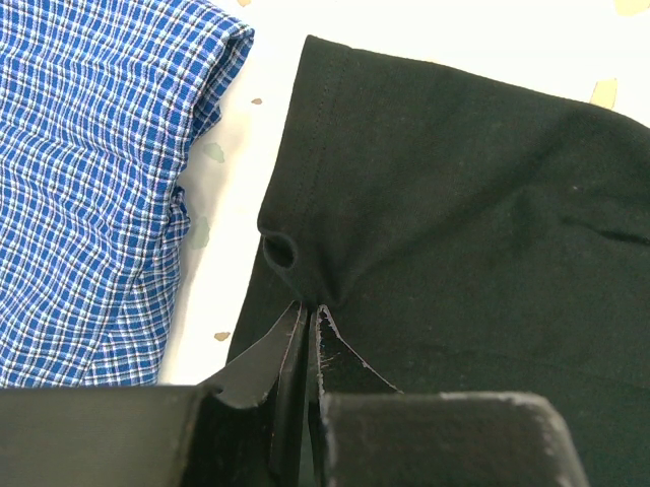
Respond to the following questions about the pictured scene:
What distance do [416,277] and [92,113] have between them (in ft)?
0.504

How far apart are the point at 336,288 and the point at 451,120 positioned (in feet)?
0.311

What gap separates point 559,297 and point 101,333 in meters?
0.211

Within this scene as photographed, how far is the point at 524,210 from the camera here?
0.183 metres

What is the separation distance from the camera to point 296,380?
8.7cm

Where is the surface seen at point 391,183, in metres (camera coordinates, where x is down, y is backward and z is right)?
(-0.029, -0.183, 0.028)

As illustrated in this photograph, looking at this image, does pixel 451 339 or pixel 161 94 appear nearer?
pixel 161 94

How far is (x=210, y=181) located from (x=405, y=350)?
0.413 feet

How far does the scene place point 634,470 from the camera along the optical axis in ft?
0.598

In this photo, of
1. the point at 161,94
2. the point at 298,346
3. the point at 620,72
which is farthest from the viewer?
the point at 620,72

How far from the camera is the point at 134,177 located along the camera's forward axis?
15.0 centimetres

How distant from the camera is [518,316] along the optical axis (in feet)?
0.614

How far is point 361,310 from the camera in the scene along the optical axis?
19.3 centimetres

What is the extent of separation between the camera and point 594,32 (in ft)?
0.549

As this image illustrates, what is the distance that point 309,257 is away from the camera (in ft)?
0.613

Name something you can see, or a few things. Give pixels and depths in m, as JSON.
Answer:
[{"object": "black shirt", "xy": [457, 202], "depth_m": 0.182}]

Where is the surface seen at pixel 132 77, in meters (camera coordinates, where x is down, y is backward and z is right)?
(-0.062, -0.143, -0.073)
